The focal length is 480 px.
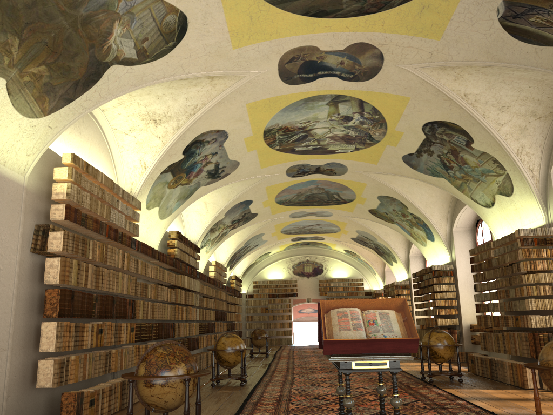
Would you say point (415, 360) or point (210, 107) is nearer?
point (210, 107)

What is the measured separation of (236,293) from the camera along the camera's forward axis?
32.0m

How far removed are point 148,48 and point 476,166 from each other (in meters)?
9.76

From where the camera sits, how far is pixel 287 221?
2766cm

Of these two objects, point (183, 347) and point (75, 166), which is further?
point (75, 166)

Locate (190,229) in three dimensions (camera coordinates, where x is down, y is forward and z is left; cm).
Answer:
(52, 2034, 364)

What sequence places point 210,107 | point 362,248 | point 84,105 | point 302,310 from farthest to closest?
1. point 302,310
2. point 362,248
3. point 210,107
4. point 84,105

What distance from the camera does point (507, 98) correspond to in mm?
11329

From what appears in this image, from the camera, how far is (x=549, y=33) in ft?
27.6

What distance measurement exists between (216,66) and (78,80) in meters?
3.10

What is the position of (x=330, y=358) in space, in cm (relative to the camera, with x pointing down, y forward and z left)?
(187, 635, -72)

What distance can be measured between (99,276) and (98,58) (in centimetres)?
426

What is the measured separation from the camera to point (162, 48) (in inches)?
352

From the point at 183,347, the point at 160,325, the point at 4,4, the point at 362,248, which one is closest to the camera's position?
the point at 4,4

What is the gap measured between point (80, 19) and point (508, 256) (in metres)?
11.3

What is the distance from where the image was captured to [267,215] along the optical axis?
25.0 meters

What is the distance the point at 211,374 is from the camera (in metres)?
16.3

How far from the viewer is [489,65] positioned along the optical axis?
991 cm

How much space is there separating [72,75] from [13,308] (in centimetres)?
392

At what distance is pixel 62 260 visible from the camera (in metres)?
8.34

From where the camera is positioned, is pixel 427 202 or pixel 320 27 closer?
pixel 320 27

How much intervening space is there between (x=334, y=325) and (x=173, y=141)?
7559 millimetres

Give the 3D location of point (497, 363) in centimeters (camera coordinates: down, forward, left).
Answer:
(387, 1269, -586)
